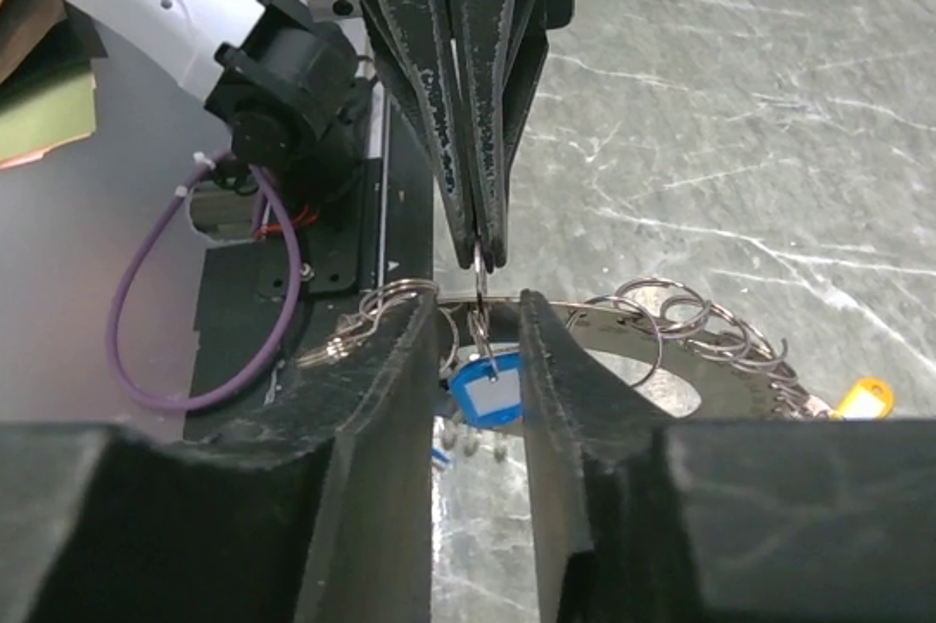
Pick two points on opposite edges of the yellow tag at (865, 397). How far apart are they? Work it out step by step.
Real span ≈ 2.8 cm
Edge pixels: (843, 397), (893, 397)
Span in the image = 893 - 843 = 50 px
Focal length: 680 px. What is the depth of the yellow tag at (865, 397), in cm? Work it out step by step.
Depth = focal length × real span / span in the image = 680 × 2.8 / 50 = 38.1 cm
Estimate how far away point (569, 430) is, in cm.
7.5
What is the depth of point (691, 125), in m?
0.52
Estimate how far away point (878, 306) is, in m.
0.42
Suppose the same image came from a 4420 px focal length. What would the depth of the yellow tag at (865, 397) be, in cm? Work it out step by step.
Depth = focal length × real span / span in the image = 4420 × 2.8 / 50 = 247.5 cm
